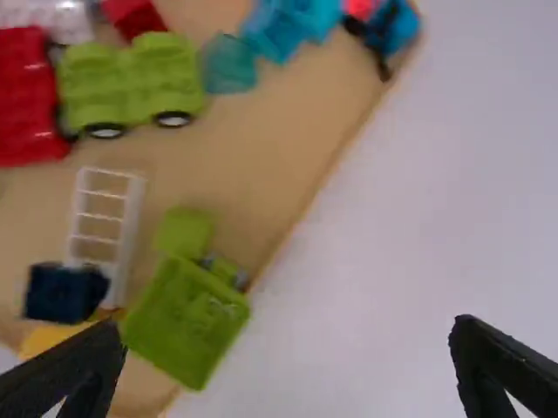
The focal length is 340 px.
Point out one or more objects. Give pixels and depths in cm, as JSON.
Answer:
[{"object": "dark blue brick", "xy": [61, 293], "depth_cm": 20.4}, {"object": "white ladder", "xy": [106, 218], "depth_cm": 24.7}]

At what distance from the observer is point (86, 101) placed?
23.3 centimetres

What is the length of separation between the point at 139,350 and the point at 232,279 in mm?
72

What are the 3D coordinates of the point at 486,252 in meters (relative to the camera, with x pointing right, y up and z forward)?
(0.159, -0.032, 0.269)

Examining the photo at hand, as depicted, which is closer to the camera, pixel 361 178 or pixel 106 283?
pixel 106 283

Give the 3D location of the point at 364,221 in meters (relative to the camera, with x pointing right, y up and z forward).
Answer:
(0.060, -0.007, 0.266)

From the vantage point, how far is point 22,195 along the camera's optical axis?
0.829ft

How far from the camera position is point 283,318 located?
260 mm

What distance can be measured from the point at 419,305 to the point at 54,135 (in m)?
0.29

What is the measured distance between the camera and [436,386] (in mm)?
263

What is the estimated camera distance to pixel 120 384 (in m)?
0.25

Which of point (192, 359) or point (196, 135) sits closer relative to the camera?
point (192, 359)

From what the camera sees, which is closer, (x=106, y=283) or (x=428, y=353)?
(x=106, y=283)

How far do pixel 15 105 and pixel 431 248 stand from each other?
1.030 ft

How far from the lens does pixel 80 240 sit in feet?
0.81

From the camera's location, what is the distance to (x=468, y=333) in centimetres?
8.6

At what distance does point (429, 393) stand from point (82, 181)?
12.08 inches

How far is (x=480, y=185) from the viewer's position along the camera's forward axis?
0.27 metres
